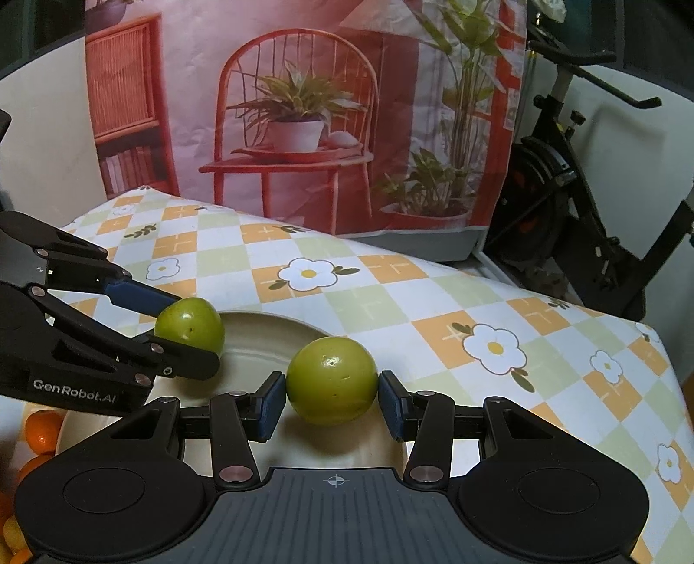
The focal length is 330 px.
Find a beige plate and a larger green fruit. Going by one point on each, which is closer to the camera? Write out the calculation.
Beige plate: at (261, 343), depth ≈ 21.4 cm
Larger green fruit: at (331, 376), depth ≈ 13.1 cm
Comparison: 13.1 < 21.4
Answer: larger green fruit
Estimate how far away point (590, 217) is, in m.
0.639
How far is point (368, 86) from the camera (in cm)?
69.4
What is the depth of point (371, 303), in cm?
27.5
